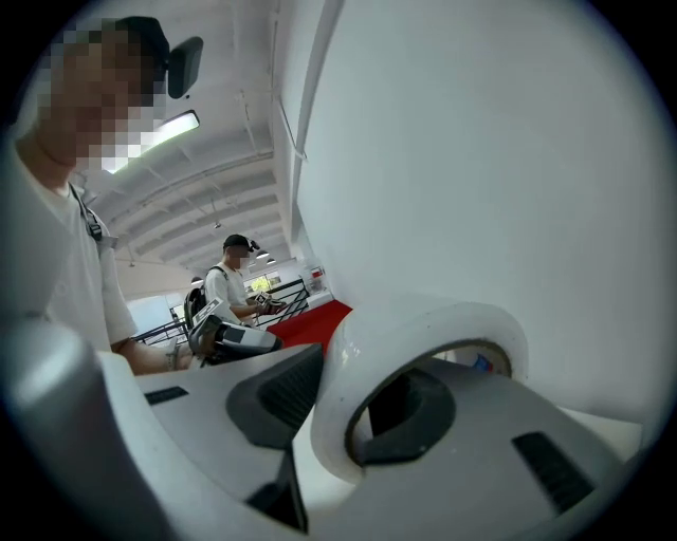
Q1. Tell me the distance from the viewpoint to point (264, 350). Give it in mm.
A1. 179 millimeters

Q2. What's the depth of point (229, 346) in this frame (mm)?
A2. 182 millimeters

